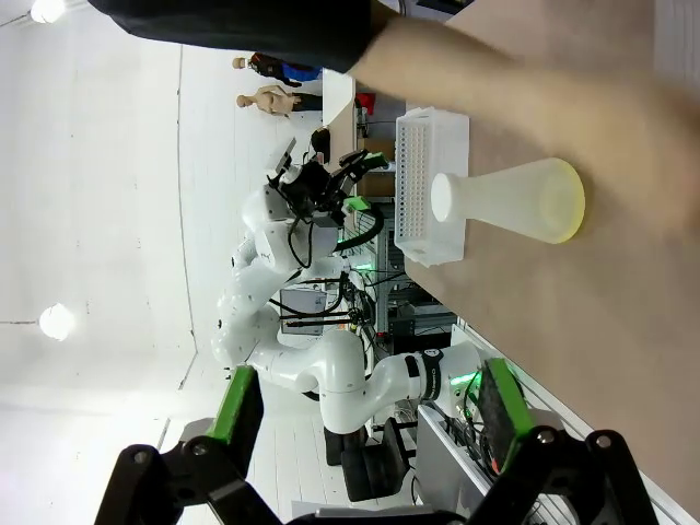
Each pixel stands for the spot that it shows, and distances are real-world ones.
Operator: how far is it point (428, 198) to point (666, 163)
A rough figure will do.
Robot: 0.6 meters
Operator: How far from the camera would you say point (428, 198) is? A rough figure will do.
Robot: 0.9 meters
Operator: What is the depth value of point (403, 488)? A rough figure will do.
Robot: 2.6 meters
